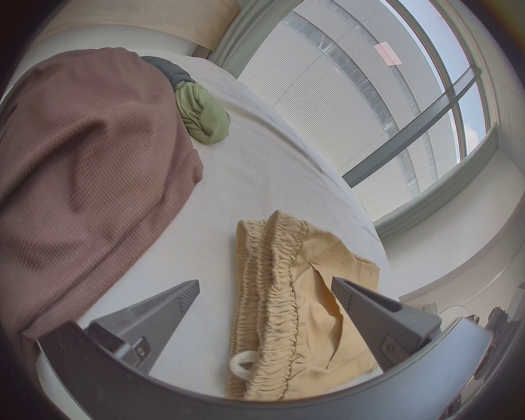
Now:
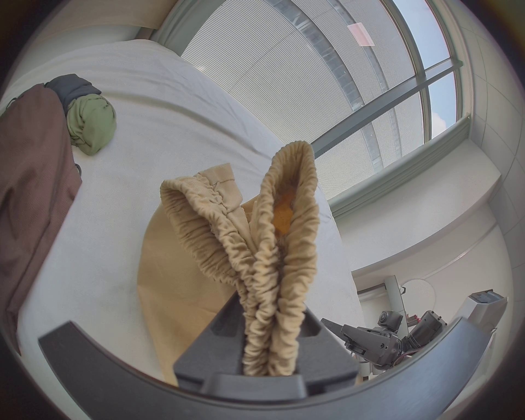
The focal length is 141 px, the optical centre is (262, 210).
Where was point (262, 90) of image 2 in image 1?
[311, 114]
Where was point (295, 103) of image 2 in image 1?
[341, 127]
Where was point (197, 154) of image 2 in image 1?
[291, 167]
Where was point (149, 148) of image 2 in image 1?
[258, 153]
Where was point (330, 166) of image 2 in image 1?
[374, 188]
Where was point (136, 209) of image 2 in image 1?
[267, 209]
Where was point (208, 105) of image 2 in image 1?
[278, 125]
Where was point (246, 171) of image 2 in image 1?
[323, 188]
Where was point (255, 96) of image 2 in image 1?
[305, 121]
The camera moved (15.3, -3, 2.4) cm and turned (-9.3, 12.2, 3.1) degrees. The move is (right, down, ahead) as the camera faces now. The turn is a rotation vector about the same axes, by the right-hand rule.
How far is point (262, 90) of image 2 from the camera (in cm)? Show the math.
In image 1: (311, 114)
Lens distortion: too large to triangulate
Estimated depth ≈ 88.2 cm
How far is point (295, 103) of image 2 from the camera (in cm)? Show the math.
In image 1: (341, 127)
Lens distortion: too large to triangulate
Estimated depth ≈ 97.7 cm
